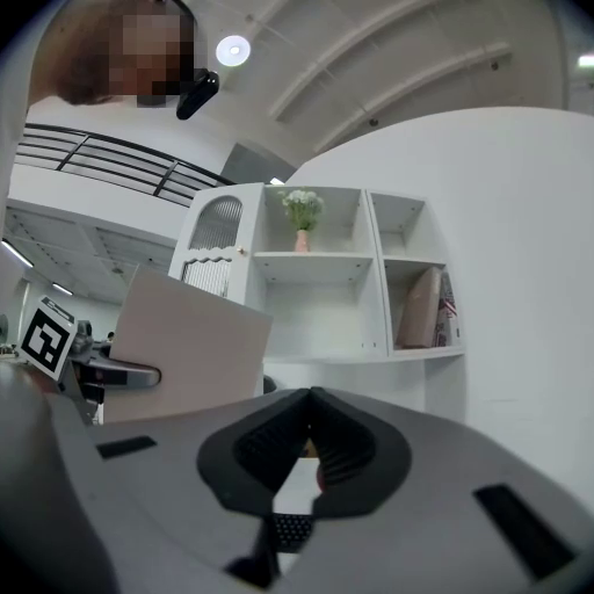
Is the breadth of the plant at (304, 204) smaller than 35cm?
Yes
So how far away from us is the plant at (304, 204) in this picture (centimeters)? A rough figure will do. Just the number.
59
